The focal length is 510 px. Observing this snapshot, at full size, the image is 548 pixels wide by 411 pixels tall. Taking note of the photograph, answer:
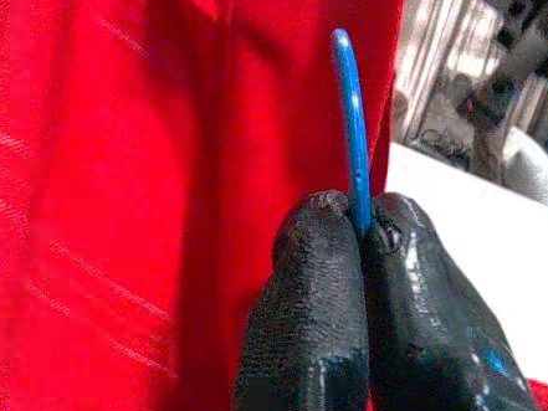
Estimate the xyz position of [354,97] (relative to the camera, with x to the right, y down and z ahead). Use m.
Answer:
(0.013, -0.018, 0.082)

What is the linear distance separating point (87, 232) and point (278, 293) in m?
0.095

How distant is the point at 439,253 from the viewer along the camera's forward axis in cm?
7.1

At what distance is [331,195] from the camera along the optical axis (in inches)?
3.40

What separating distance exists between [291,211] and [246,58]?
7.6 centimetres

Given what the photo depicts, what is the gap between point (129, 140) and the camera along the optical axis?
6.00 inches

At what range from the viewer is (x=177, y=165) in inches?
6.13

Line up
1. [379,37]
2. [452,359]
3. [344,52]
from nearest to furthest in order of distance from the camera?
[452,359] → [344,52] → [379,37]

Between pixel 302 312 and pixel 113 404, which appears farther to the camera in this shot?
pixel 113 404

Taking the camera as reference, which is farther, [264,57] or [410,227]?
[264,57]

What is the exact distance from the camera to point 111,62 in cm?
15.0

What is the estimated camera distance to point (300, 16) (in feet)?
0.458

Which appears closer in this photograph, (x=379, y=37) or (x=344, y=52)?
(x=344, y=52)

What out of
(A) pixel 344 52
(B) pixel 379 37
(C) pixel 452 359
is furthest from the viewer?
(B) pixel 379 37

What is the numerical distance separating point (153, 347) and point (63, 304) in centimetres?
2.7

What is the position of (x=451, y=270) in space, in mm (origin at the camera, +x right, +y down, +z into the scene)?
(25, 9, 69)

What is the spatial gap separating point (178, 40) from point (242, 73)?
25 millimetres

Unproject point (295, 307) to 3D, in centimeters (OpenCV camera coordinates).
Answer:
(0.3, 1.2, 6.2)

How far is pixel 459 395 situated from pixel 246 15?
120mm

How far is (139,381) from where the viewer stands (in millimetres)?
147

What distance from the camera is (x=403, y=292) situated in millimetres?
65

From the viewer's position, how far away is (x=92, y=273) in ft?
0.479

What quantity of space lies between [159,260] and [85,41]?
0.066 metres
